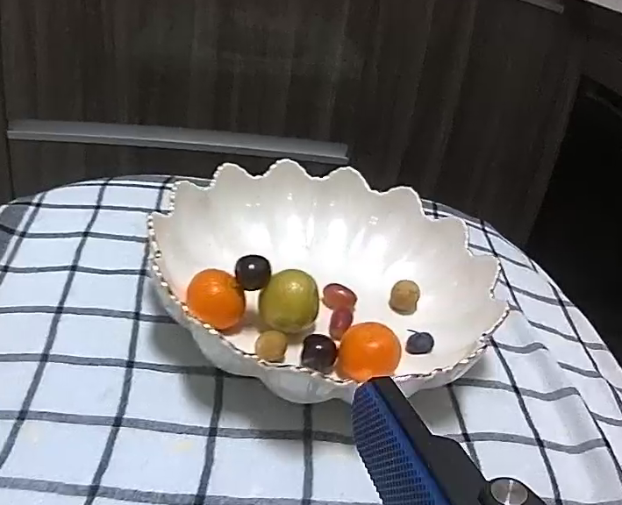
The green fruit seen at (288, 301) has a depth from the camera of 386 millimetres.
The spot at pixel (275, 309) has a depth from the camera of 386 millimetres.
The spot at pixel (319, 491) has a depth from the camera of 305 millimetres.
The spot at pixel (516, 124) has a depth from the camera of 928 millimetres.
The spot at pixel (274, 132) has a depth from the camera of 878 millimetres.
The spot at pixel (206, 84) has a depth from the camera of 812 millimetres.
